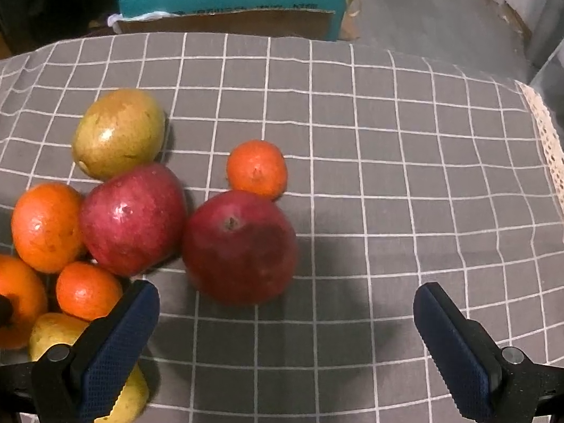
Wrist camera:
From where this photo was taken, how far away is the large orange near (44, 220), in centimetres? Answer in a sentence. The camera sees the large orange near (44, 220) at a depth of 16.3 centimetres.
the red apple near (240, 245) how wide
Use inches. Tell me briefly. The red apple near (240, 245) has a width of 2.6 inches.
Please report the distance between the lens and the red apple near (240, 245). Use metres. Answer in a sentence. In this image, the depth of the red apple near (240, 245) is roughly 0.172 metres.
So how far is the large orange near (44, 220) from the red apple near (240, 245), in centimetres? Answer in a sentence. The actual distance between the large orange near (44, 220) and the red apple near (240, 245) is close to 12.6 centimetres.
